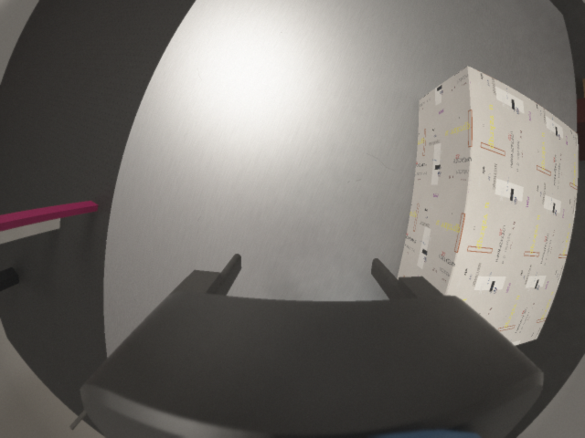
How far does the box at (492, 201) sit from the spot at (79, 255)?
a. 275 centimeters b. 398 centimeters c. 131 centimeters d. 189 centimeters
d
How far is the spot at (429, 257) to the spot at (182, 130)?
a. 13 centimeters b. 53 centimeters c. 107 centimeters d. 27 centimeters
d
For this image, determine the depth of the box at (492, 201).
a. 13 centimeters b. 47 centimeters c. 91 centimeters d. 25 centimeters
a
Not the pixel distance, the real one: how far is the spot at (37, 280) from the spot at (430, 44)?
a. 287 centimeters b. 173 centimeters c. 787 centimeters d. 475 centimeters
a
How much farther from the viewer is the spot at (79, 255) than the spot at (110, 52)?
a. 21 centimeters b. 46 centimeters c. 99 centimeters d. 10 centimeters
a
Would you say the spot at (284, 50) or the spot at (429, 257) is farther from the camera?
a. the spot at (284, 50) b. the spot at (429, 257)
a
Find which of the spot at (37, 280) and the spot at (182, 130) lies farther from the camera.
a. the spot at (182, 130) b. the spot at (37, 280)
b
